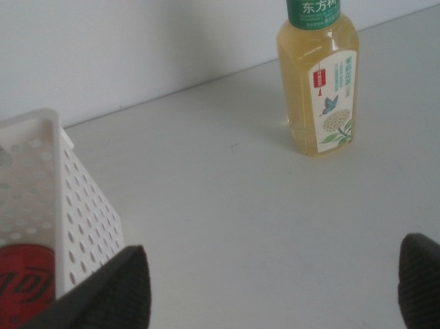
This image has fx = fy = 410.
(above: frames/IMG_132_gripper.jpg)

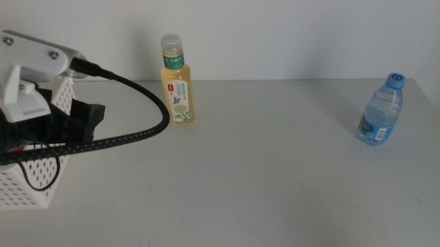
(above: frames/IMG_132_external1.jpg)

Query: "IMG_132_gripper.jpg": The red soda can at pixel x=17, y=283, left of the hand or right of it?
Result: left
